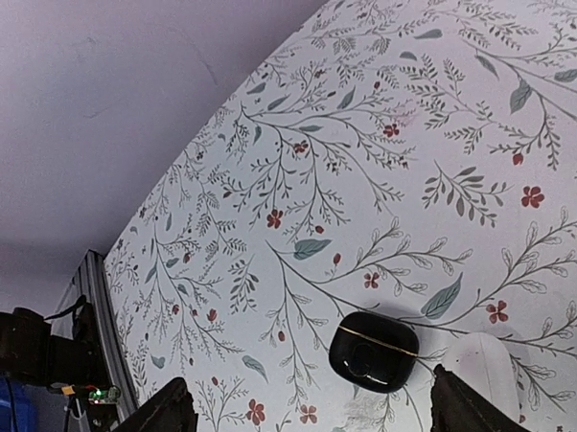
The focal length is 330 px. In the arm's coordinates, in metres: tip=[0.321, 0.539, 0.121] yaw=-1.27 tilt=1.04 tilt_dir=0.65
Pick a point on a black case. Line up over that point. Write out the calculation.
Black case: pixel (374, 352)
Going straight down, the gripper lands at: (396, 389)
Offset right in the image ≈ -0.009 m
Offset up in the image ≈ 0.023 m
Image right, in the arm's axes = (cos(yaw), sin(yaw)) = (cos(-1.27), sin(-1.27)) = (0.296, -0.955)
Image up, in the arm's axes = (-sin(yaw), cos(yaw)) = (0.955, 0.296)
Move = offset right × image right + offset up × image up = -0.009 × (0.296, -0.955) + 0.023 × (0.955, 0.296) = (0.019, 0.015) m
Goal = tip + move = (0.321, 0.539) + (0.019, 0.015) = (0.340, 0.554) m
Distance to move = √(0.019² + 0.015²) = 0.024 m
Lined up to begin with (within 0.02 m)? 0.024 ≥ 0.02, so no
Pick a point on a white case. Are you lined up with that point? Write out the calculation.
White case: pixel (487, 369)
Going straight down, the gripper lands at: (396, 389)
Offset right in the image ≈ 0.052 m
Offset up in the image ≈ 0.004 m
Image right, in the arm's axes = (cos(yaw), sin(yaw)) = (cos(-1.27), sin(-1.27)) = (0.296, -0.955)
Image up, in the arm's axes = (-sin(yaw), cos(yaw)) = (0.955, 0.296)
Move = offset right × image right + offset up × image up = 0.052 × (0.296, -0.955) + 0.004 × (0.955, 0.296) = (0.019, -0.048) m
Goal = tip + move = (0.321, 0.539) + (0.019, -0.048) = (0.340, 0.491) m
Distance to move = √(0.019² + (-0.048)²) = 0.052 m
Lined up (within 0.02 m)? 0.052 ≥ 0.02, so no
